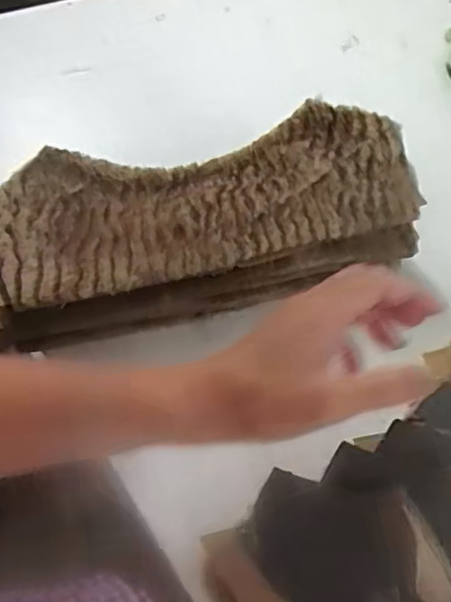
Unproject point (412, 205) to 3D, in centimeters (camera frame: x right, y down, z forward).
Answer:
(15.5, -7.8, 52.1)

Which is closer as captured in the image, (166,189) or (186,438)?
(186,438)

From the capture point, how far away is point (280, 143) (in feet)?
1.756

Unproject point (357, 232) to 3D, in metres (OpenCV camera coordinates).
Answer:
(0.108, -0.056, 0.509)

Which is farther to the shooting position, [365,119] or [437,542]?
[365,119]

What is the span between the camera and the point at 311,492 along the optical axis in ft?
1.207

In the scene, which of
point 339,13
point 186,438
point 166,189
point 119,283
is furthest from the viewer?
point 339,13

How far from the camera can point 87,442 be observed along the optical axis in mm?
340

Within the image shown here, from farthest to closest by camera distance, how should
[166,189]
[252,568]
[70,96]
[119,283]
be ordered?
[70,96], [166,189], [119,283], [252,568]

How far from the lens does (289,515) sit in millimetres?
367

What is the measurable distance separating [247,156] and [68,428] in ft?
0.964

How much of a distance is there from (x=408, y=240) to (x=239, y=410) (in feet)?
0.936

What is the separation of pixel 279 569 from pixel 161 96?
630 millimetres

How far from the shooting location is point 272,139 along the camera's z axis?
0.538 meters

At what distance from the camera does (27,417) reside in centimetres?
33.8

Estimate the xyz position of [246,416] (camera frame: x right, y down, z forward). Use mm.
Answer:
(11, 59, 313)

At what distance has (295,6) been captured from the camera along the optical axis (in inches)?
35.03

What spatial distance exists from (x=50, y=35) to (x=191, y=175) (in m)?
0.416

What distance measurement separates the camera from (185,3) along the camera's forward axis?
871 mm

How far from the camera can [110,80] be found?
77.8cm

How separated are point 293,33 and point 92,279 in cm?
55.9

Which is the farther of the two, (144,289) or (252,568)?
(144,289)

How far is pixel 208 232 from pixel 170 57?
44.0cm
